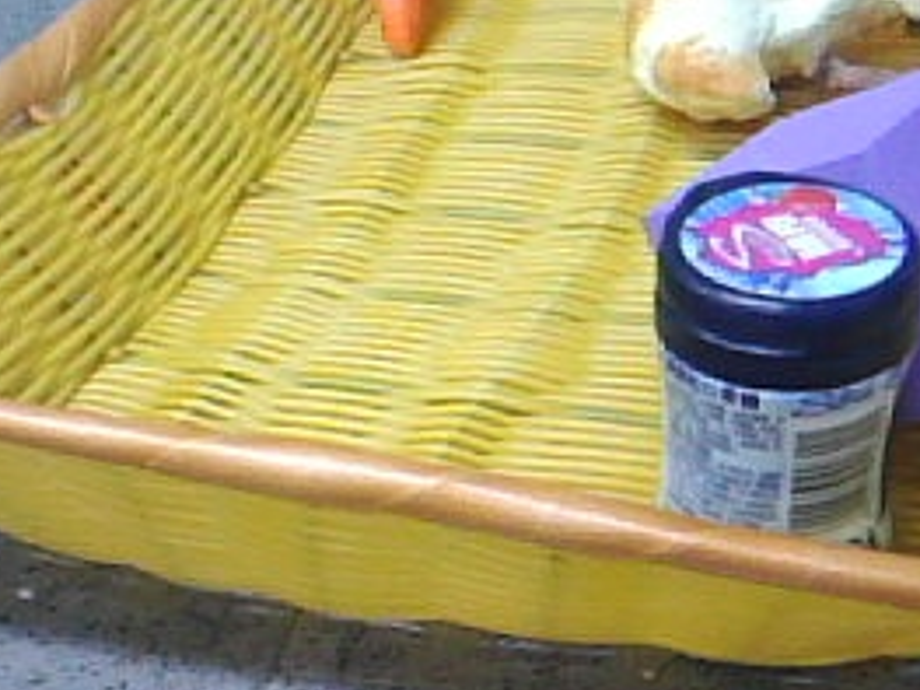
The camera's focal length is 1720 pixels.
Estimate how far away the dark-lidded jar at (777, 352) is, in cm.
30.5
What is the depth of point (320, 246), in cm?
48.2
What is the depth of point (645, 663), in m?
0.352
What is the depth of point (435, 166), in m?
0.515
